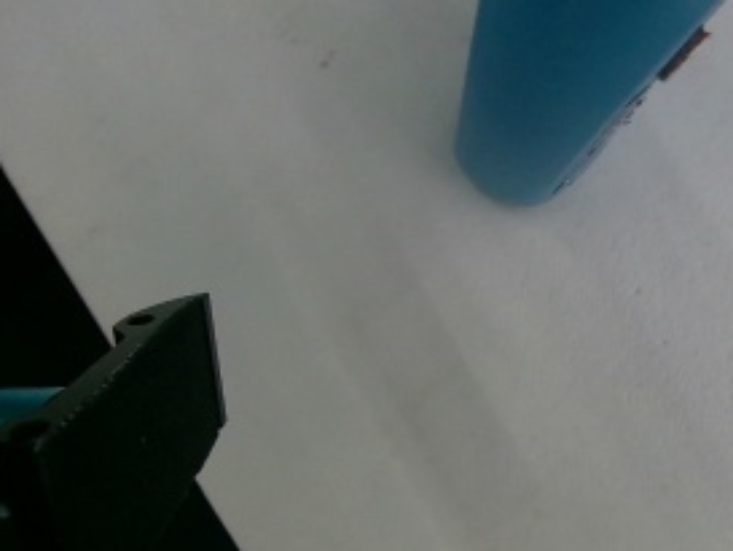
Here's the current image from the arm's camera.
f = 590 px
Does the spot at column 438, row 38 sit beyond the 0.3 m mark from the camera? nope
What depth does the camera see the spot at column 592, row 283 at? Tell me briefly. Roughly 0.204 m.
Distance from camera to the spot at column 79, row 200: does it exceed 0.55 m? nope
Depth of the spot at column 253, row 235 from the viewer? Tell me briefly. About 0.218 m from the camera.
